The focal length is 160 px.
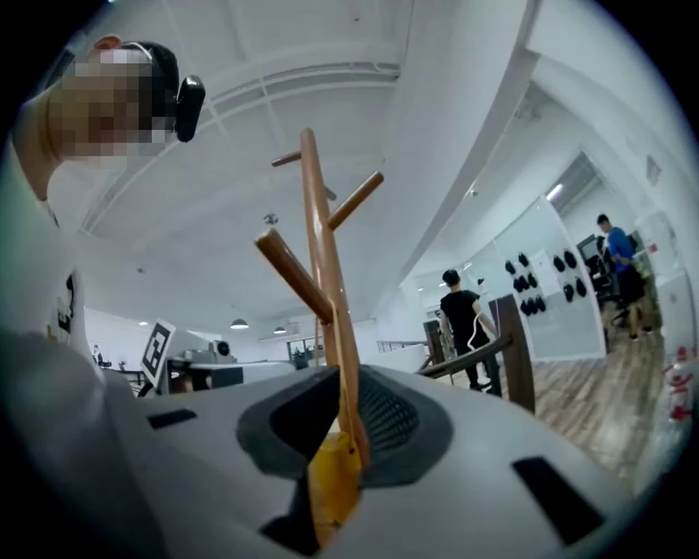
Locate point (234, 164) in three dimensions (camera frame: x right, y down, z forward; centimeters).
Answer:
(-158.0, -157.8, 168.0)

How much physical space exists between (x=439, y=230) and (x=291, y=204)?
2.35 m

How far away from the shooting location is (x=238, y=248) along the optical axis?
319.8cm

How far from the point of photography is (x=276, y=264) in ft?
0.35

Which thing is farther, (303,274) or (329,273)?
(329,273)

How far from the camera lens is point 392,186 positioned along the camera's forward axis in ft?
7.04

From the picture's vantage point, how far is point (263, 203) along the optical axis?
243.0 centimetres

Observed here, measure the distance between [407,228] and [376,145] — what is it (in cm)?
128.8

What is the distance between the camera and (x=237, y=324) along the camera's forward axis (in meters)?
4.08

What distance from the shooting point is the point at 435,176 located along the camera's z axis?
1.23 metres

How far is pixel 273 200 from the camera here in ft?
7.97

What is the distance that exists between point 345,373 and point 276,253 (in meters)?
0.12

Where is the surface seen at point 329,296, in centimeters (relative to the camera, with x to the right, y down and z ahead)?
(-2.2, 1.6, 16.3)

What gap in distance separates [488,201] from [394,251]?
2111mm

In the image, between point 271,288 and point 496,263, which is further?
point 271,288

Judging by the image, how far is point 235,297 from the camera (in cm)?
482.2

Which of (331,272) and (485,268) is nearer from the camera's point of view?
(331,272)
